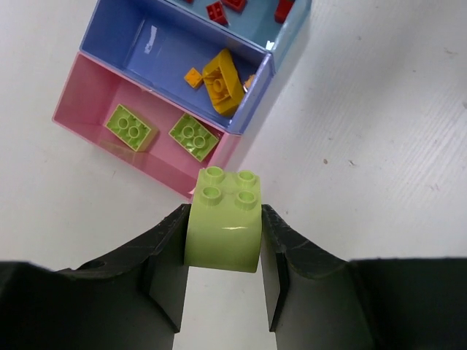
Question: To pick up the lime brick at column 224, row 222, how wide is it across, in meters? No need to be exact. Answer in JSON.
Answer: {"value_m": 0.03}

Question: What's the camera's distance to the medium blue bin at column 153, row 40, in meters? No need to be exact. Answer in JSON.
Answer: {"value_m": 0.32}

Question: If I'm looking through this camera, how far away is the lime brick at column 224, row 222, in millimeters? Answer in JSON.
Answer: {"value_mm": 119}

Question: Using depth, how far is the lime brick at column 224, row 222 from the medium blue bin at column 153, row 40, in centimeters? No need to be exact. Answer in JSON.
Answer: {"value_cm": 28}

